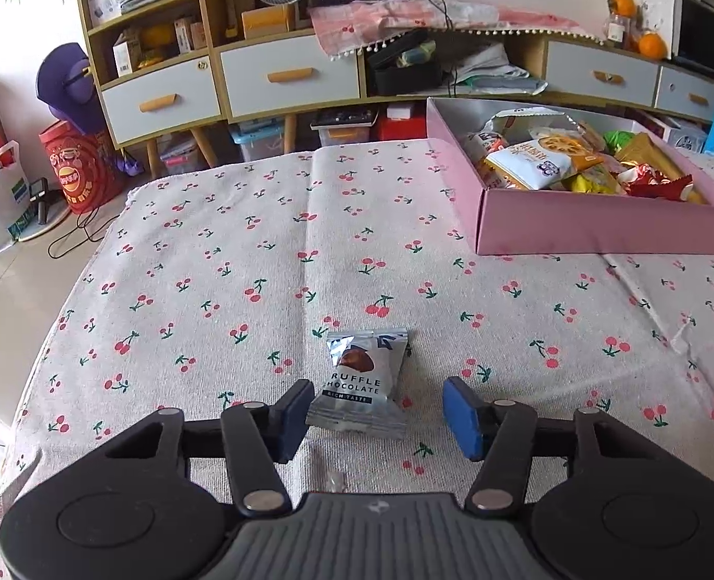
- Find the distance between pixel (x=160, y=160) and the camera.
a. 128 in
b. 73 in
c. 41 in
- c.
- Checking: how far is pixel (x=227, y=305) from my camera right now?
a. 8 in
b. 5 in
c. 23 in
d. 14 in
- a.
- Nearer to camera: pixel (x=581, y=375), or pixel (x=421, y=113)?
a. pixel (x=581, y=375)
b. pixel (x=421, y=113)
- a.
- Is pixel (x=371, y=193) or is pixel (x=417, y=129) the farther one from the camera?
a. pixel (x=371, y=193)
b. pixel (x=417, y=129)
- b.
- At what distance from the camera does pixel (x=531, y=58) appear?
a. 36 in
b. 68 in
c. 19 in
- a.
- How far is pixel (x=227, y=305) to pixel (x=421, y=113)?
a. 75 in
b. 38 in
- b.
